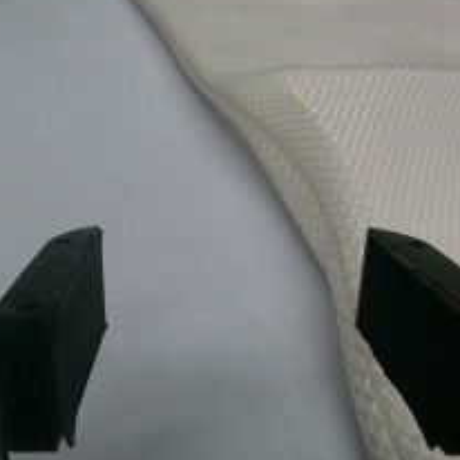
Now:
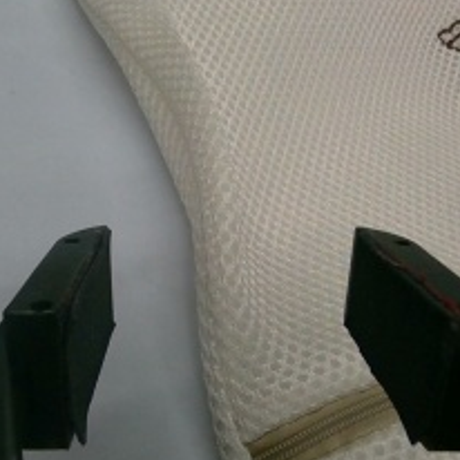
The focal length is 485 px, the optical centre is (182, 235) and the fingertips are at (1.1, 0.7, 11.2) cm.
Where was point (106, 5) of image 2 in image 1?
[231, 84]
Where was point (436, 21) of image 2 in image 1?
out of view
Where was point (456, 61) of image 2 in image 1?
out of view
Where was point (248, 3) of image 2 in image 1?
[360, 83]
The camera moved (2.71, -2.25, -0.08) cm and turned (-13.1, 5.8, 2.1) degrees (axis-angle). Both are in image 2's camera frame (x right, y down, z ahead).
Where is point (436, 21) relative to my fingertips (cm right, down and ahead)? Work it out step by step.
In image 1: out of view, so can't triangulate
Depth by eye ≈ 24.5 cm
Right of the camera ≈ 13.0 cm
Down from the camera ≈ -11.0 cm
Offset = (right, down, depth) - fingertips = (13.0, -11.0, 24.5) - (1.1, 0.7, 11.2) = (11.9, -11.7, 13.3) cm
Between the fingers? no
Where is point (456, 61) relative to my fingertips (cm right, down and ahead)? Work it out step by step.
In image 1: out of view, so can't triangulate
Depth by eye ≈ 23.9 cm
Right of the camera ≈ 13.6 cm
Down from the camera ≈ -8.7 cm
Offset = (right, down, depth) - fingertips = (13.6, -8.7, 23.9) - (1.1, 0.7, 11.2) = (12.5, -9.4, 12.7) cm
Between the fingers? no
